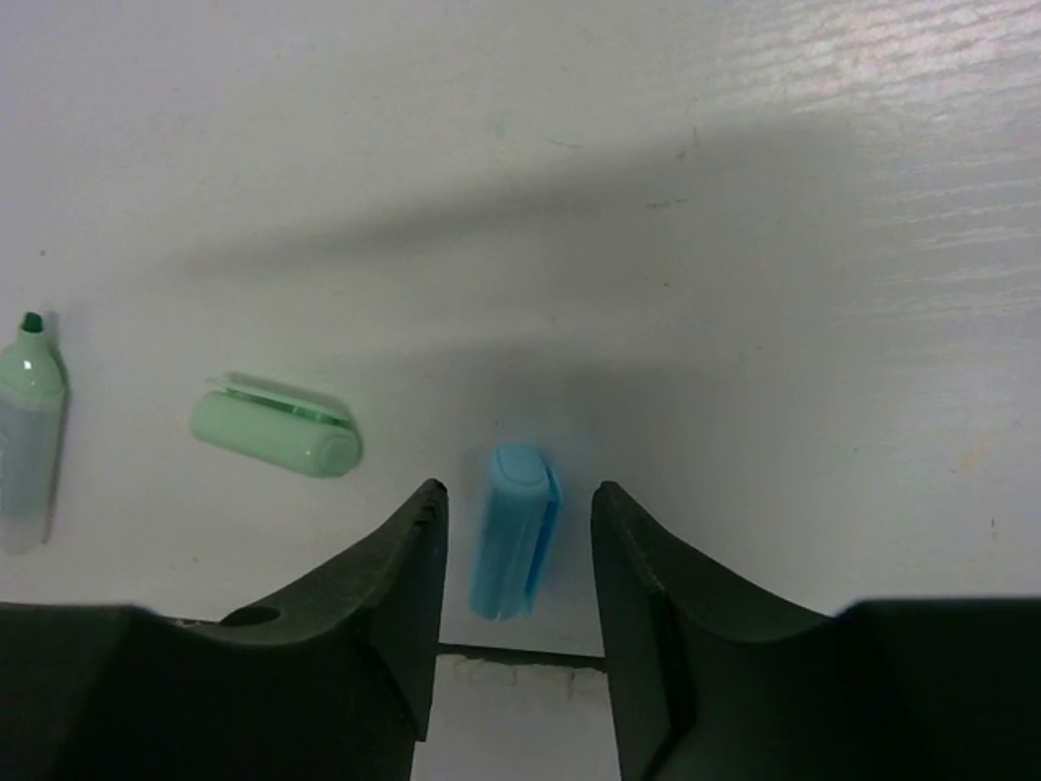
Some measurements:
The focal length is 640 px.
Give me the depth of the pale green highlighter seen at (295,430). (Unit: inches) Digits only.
6.4
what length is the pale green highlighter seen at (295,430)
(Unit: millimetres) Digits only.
43
